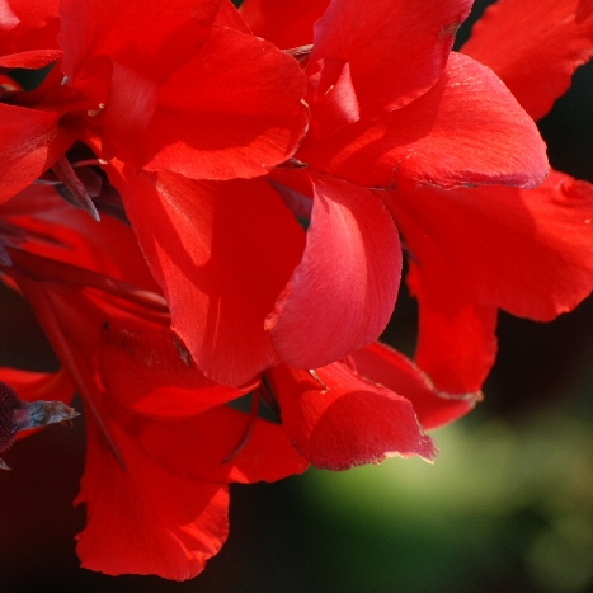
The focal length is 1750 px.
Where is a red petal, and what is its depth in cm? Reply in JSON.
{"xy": [441, 137], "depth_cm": 30.7}
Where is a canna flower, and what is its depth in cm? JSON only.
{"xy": [432, 133], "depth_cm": 30.7}
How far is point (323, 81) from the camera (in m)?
0.301
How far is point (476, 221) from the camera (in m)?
0.338
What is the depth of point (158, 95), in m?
0.305
